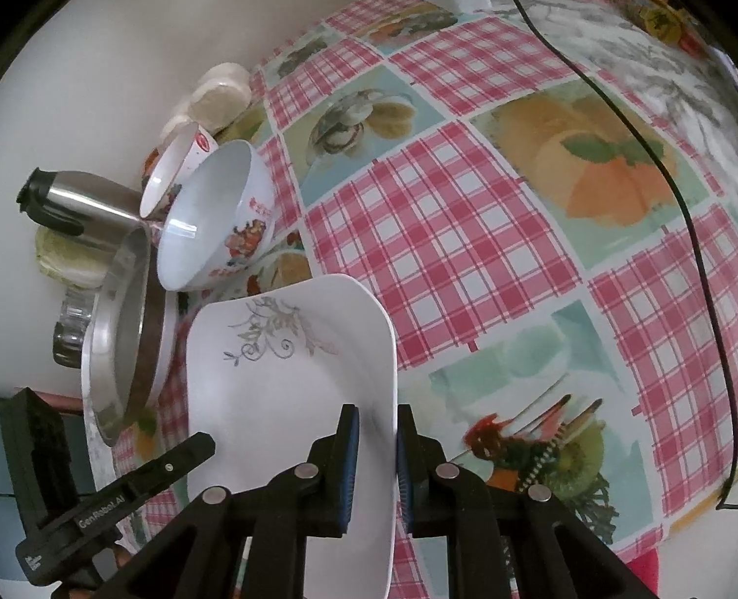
**Which is the more distant of the bowls @ column 210, row 214 and the surface at column 480, row 424?**
the bowls @ column 210, row 214

**How far is the checked tablecloth @ column 465, row 234 from where the picture was taken in centimetres? Roughly is fine. Don't use digits.**
fourteen centimetres

**Which one is less deep in the scene, the surface at column 536, row 227 or the surface at column 562, row 470?**
the surface at column 562, row 470

**Say the depth of the surface at column 352, row 297. Give it in centimetres. Roughly is fine. Don't use digits.**
twelve centimetres

**How far into the scene is the surface at column 588, row 425, counting from the camera in centimetres? Roughly is fine. Don't use digits.**
nine centimetres

**How much distance separates the camera from the surface at column 602, row 476 in centimetres? Roughly is fine. Don't use digits.**
eight centimetres

